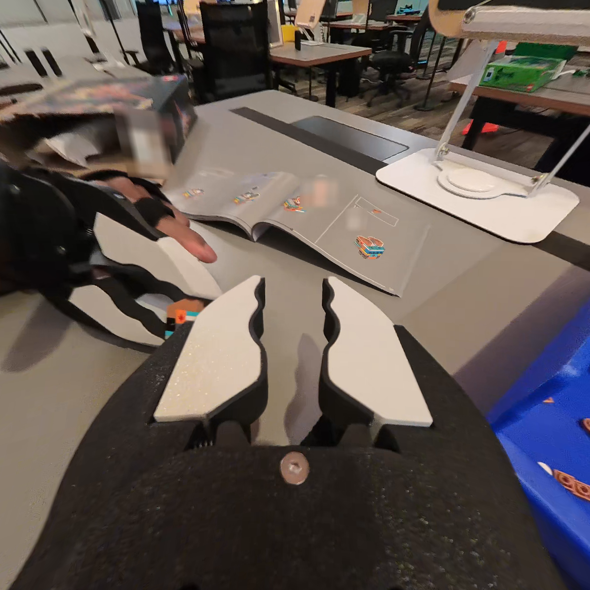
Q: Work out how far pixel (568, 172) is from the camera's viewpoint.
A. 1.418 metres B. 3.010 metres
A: A. 1.418 metres
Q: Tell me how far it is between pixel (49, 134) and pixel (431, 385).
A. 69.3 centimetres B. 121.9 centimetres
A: A. 69.3 centimetres
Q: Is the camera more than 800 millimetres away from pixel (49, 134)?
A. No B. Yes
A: A. No
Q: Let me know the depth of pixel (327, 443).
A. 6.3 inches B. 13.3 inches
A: A. 6.3 inches
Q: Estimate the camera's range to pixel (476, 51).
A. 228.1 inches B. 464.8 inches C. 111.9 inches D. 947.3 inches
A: C. 111.9 inches
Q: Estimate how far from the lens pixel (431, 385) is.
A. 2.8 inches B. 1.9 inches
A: A. 2.8 inches
